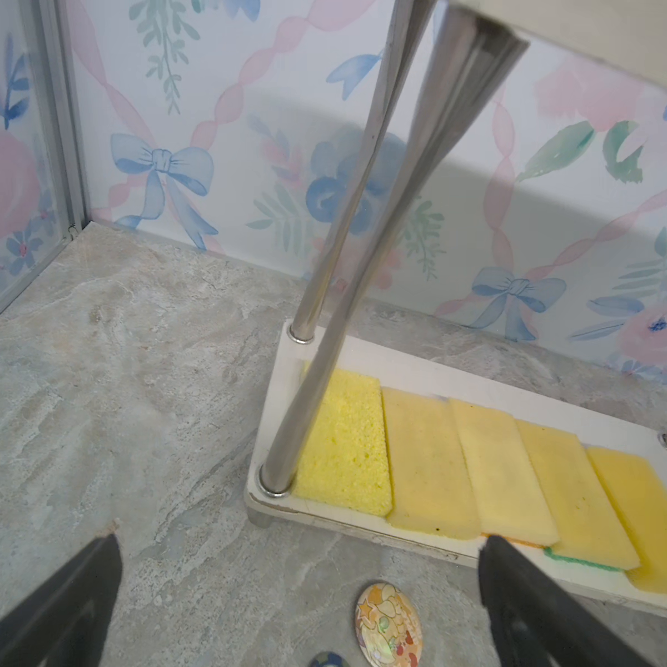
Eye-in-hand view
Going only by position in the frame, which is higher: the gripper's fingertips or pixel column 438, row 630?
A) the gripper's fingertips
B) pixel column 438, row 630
A

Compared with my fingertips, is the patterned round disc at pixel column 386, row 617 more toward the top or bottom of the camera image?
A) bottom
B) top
A

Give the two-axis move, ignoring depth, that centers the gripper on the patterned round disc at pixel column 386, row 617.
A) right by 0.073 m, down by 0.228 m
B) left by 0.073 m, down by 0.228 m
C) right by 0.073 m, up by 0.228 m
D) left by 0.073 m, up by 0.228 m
A

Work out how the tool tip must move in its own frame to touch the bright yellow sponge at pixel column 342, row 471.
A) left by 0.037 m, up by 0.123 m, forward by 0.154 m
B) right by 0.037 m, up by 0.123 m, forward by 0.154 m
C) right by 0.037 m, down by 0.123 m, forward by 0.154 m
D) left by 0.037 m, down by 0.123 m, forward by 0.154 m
C

